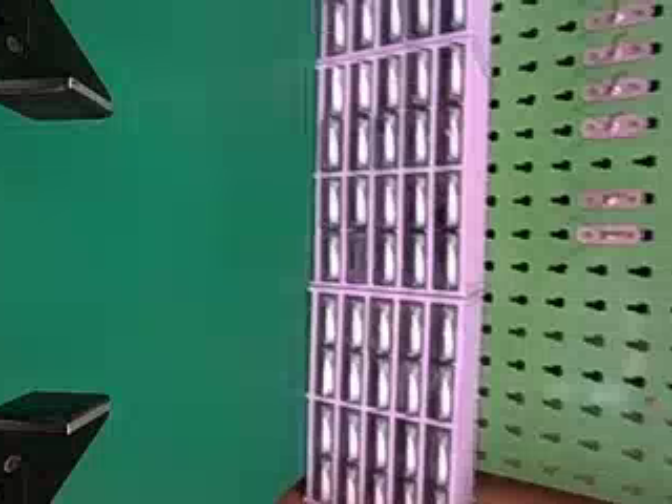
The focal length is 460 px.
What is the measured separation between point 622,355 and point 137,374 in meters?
0.618

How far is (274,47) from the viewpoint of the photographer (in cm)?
58.4

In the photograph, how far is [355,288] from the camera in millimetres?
643

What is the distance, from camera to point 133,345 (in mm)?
401

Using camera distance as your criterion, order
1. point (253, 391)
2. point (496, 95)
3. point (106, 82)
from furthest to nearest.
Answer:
point (496, 95), point (253, 391), point (106, 82)

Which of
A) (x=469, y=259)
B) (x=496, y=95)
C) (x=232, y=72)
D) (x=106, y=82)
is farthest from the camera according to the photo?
(x=496, y=95)

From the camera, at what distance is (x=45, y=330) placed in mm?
331

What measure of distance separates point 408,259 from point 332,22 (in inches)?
14.30

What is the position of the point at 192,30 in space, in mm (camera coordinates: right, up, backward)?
(-148, 227, -458)

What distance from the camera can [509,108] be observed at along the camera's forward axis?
2.291 feet

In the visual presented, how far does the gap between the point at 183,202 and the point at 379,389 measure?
0.363 meters

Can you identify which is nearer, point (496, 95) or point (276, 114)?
point (276, 114)

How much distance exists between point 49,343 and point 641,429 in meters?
0.713

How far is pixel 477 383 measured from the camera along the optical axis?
2.327ft

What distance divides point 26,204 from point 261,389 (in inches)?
13.97

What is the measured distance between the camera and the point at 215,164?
1.618 ft

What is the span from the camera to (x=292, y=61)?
24.42 inches

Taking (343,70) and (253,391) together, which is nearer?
(253,391)

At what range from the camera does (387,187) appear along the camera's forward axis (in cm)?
62.4

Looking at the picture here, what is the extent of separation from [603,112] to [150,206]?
609 mm

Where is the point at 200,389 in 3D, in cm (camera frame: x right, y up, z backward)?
(-14.5, -14.7, -47.7)

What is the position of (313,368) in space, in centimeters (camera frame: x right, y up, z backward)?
(-3.3, -17.2, -66.6)

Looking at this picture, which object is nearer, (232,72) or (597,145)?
(232,72)
